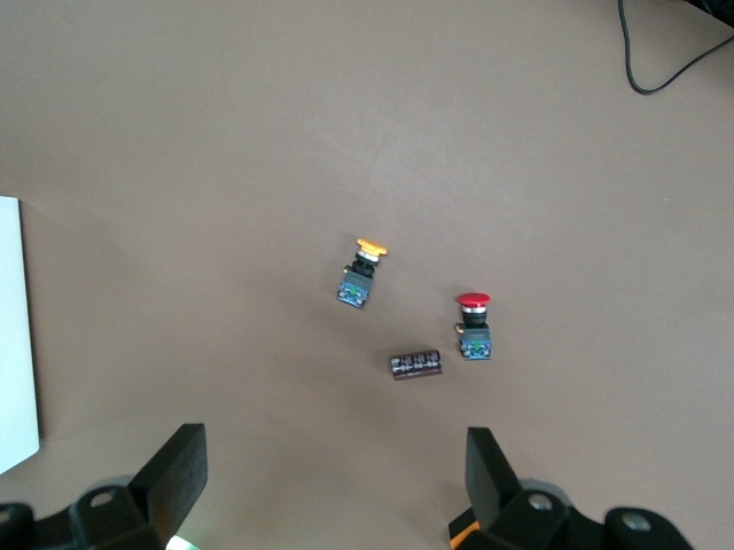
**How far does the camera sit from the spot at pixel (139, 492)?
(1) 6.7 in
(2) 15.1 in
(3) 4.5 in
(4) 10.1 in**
(3)

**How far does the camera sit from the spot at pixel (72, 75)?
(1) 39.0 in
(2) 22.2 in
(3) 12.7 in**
(2)

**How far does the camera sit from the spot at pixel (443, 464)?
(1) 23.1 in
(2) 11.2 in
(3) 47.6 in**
(1)

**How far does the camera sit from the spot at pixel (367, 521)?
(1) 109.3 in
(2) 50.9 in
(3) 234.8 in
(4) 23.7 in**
(4)

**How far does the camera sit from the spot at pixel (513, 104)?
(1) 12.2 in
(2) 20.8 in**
(2)

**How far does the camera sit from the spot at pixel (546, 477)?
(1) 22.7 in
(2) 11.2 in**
(1)

